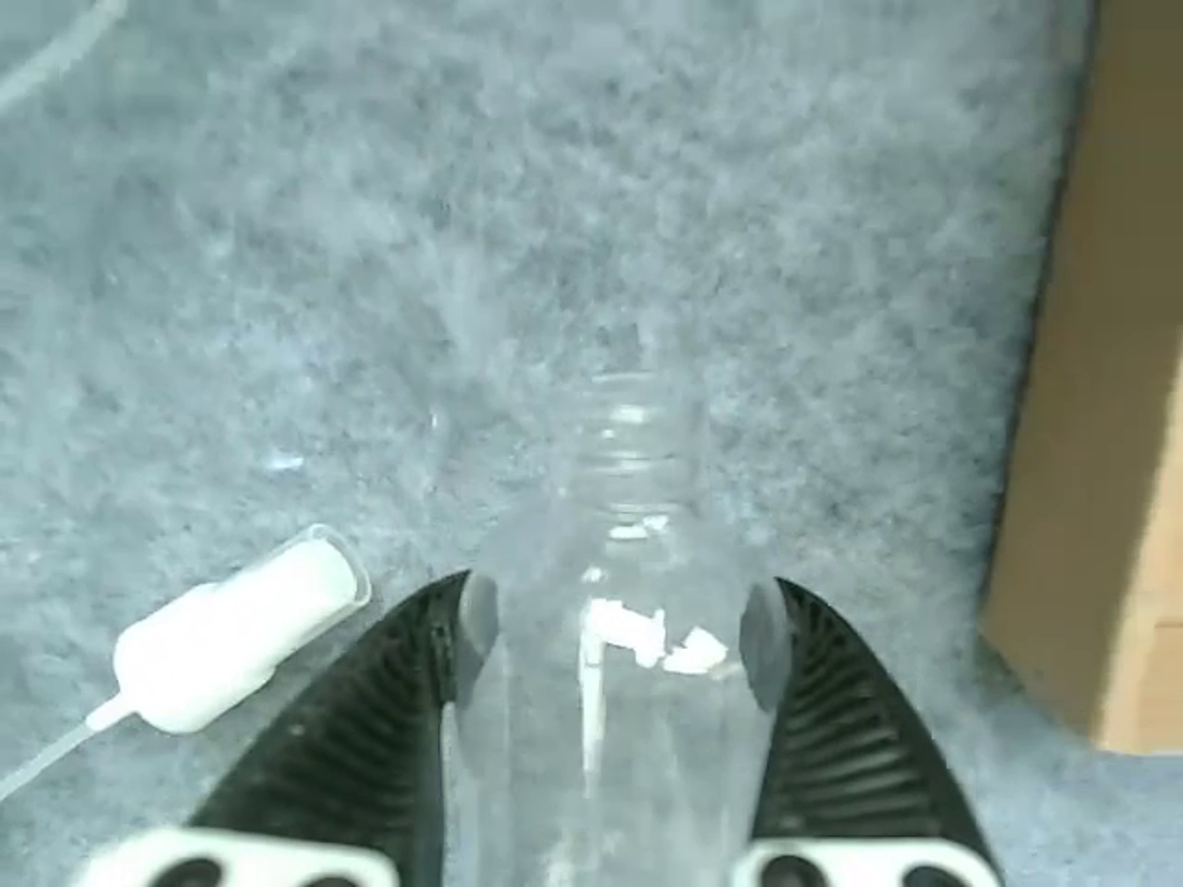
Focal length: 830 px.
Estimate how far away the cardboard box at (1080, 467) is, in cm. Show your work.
True size ≈ 10.2 cm
Edges: (1080, 111), (1080, 736)
Apparent size = 736 - 111 = 625 px
Distance = focal length * true size / apparent size = 830 * 10.2 / 625 = 13.5 cm
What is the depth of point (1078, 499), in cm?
13.6
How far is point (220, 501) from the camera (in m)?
0.16
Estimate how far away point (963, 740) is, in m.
0.18
